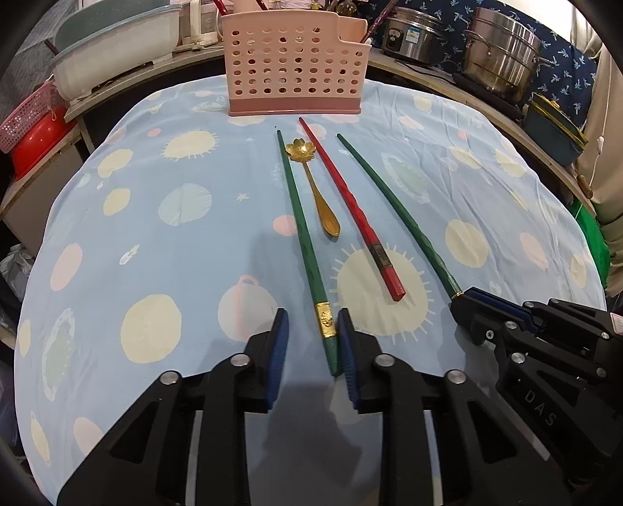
Prompt: Could you estimate how far pixel <275, 77> is from the camera? (Unit: inches) Round it. Answer in JSON.
Response: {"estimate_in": 9}

Prompt: Which has the lower depth value, pixel <417, 273> or pixel <132, 171>? Answer in JSON.
Response: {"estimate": "pixel <417, 273>"}

Prompt: Ranking pixel <124, 288> and pixel <482, 207> by distance from the camera, which comes out farther? Answer in JSON.
Response: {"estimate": "pixel <482, 207>"}

Prompt: In this picture, how far from the camera is pixel <270, 257>? (Unit: inches) Round it. Answer in JSON.
Response: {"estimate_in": 6}

Prompt: Can you tell how far pixel <252, 146> is from the camera? (Unit: inches) Round it. Answer in JSON.
Response: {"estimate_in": 9}

